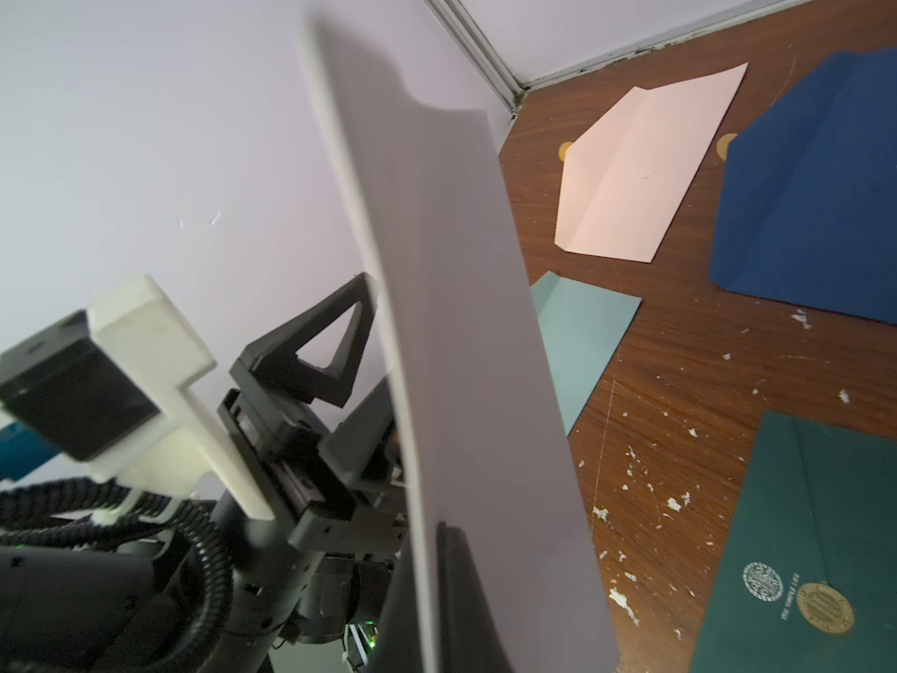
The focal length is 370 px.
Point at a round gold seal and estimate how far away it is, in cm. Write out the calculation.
Position in the image: (824, 609)
Edges: (812, 624), (838, 592)
Apparent size = sqrt((838 - 812)**2 + (624 - 592)**2) = 41 px
Physical size ~ 2.5 cm
Distance from the camera = focal length * physical size / apparent size = 370 * 2.5 / 41 = 22.6 cm
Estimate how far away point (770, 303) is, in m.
0.325
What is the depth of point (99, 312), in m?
0.117
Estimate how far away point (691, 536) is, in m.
0.303
